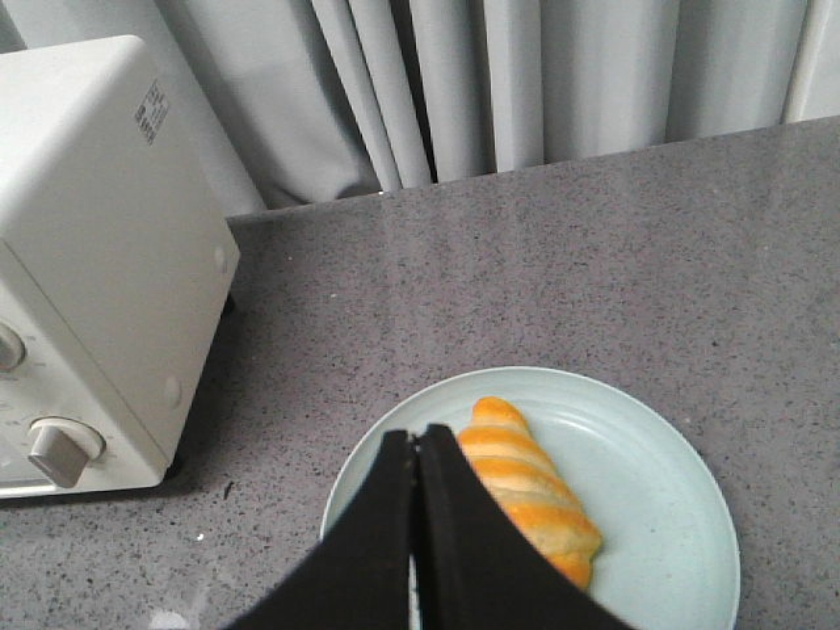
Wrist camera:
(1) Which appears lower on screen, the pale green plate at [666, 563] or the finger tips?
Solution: the pale green plate at [666, 563]
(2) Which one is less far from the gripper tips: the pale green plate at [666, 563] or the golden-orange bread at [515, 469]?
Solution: the golden-orange bread
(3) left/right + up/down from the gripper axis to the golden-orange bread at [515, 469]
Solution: right 1.8 inches and down 4.5 inches
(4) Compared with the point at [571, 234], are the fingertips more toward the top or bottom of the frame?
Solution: bottom
